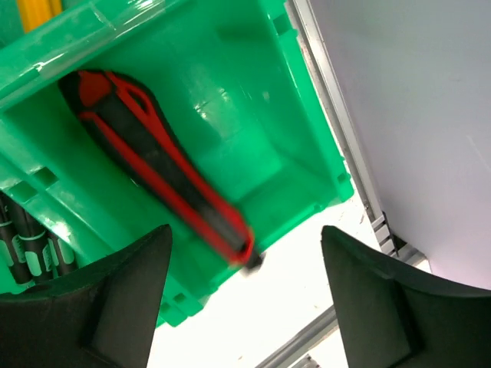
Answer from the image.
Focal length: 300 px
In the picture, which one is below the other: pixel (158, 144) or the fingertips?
the fingertips
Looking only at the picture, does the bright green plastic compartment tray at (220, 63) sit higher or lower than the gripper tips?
higher
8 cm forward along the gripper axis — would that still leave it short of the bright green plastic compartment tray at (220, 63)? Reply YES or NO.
YES
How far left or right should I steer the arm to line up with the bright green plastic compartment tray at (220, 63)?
1.5 cm to the left
